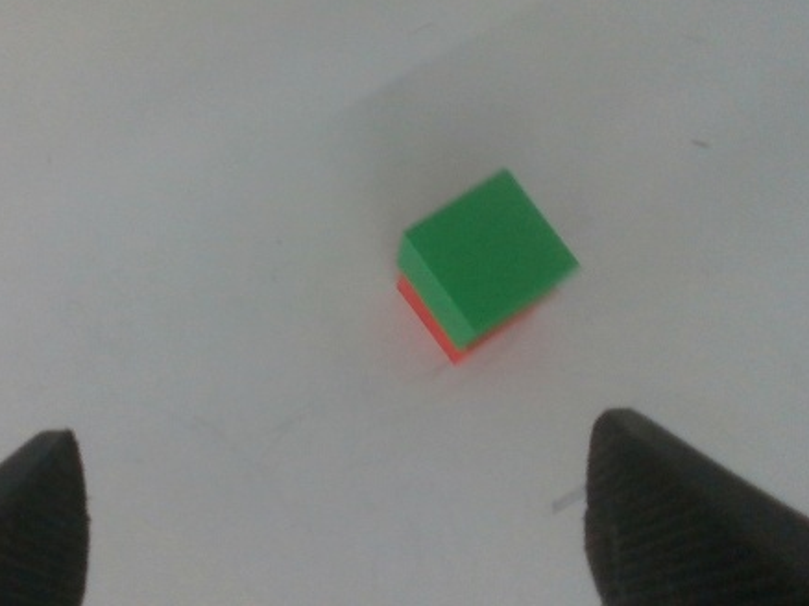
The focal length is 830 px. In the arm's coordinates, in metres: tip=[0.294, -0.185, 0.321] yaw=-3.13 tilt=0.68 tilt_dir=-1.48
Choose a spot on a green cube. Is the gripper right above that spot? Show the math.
Green cube: at (488, 257)
Spot straight below the gripper: (376, 513)
Offset right in the image: about 0.047 m
Offset up in the image: about 0.084 m
Image right, in the arm's axes = (cos(yaw), sin(yaw)) = (cos(-3.13), sin(-3.13)) = (-1.000, -0.012)
Image up, in the arm's axes = (-sin(yaw), cos(yaw)) = (0.012, -1.000)
Move = offset right * image right + offset up * image up = 0.047 * (-1.000, -0.012) + 0.084 * (0.012, -1.000) = (-0.046, -0.085) m
Goal = tip + move = (0.294, -0.185) + (-0.046, -0.085) = (0.248, -0.270) m
Distance to move = sqrt((-0.046)^2 + (-0.085)^2) = 0.097 m
Lined up (within 0.02 m)? 0.097 >= 0.02, so no
